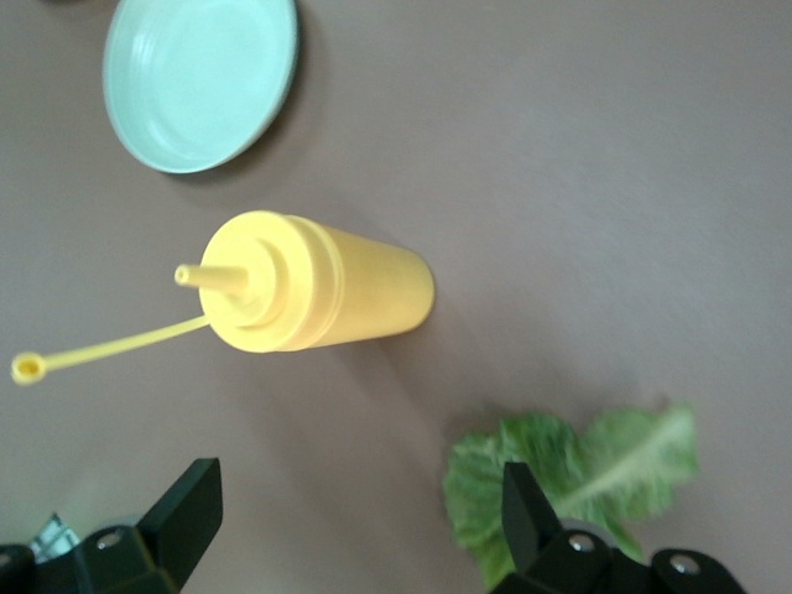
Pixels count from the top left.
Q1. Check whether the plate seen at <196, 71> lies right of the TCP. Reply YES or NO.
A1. NO

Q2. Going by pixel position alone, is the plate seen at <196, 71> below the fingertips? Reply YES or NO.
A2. NO

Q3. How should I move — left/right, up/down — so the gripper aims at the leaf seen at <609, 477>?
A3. 5.4 inches right, 2.3 inches down

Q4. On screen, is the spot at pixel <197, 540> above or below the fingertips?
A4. Below

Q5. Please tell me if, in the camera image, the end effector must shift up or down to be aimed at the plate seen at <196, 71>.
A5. Up

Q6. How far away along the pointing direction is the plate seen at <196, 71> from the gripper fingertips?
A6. 11.3 inches

